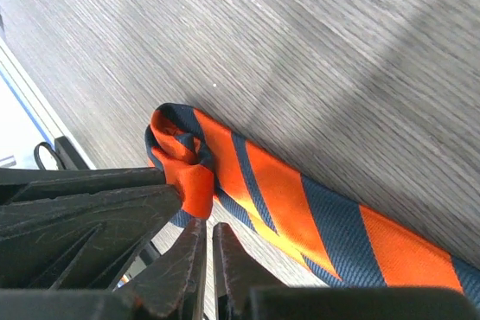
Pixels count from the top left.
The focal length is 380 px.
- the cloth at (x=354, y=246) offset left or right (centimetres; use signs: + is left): -5
